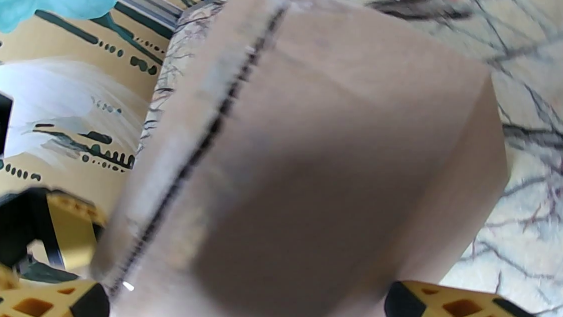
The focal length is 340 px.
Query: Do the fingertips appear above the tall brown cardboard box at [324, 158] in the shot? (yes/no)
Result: No
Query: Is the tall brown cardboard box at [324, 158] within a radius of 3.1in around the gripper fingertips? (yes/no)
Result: Yes
